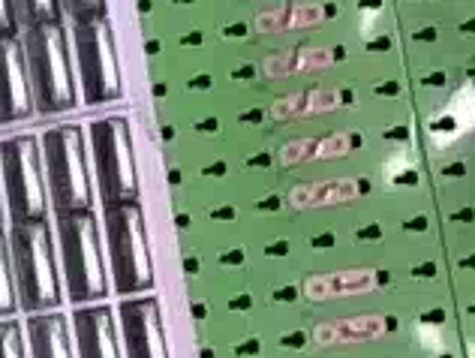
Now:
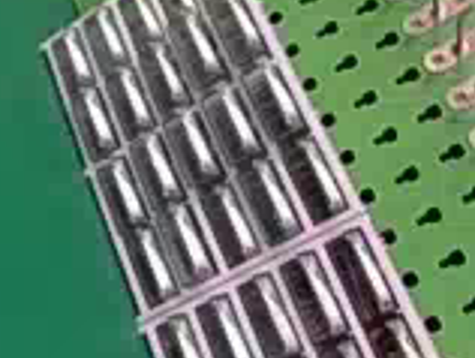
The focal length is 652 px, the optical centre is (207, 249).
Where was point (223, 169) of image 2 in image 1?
[14, 24]
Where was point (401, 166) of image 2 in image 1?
[196, 71]
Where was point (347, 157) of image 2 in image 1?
[152, 47]
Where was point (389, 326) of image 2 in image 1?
[123, 211]
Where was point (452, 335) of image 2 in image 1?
[195, 234]
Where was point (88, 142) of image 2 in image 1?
out of view
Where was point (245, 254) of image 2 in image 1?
[14, 112]
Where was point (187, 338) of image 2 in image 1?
out of view
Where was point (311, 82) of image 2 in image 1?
out of view
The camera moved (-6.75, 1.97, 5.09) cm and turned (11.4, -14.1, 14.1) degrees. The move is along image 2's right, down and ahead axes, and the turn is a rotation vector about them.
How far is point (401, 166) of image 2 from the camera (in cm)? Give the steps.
Match in image 1: (196, 71)
Lens distortion: small
Corrected for the turn = (196, 71) rotated by (-11.4, 14.1, -14.1) degrees = (328, 190)
Parallax in x = 328 - 401 = -73 px
Pixels from centre = 328 - 207 = 121 px
Depth = (focal length * move right - pixels from centre * move ahead) / parallax = (652 * (-6.75) - 121 * 5.09) / (-73) = (-4401 - 615.89) / (-73) = -5016.89 / (-73) = 68.7 cm
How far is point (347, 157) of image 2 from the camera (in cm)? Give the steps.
Match in image 1: (152, 47)
Lens distortion: small
Corrected for the turn = (152, 47) rotated by (-11.4, 14.1, -14.1) degrees = (281, 181)
Parallax in x = 281 - 347 = -66 px
Pixels from centre = 281 - 207 = 74 px
Depth = (focal length * move right - pixels from centre * move ahead) / parallax = (652 * (-6.75) - 74 * 5.09) / (-66) = (-4401 - 376.66) / (-66) = -4777.66 / (-66) = 72.4 cm
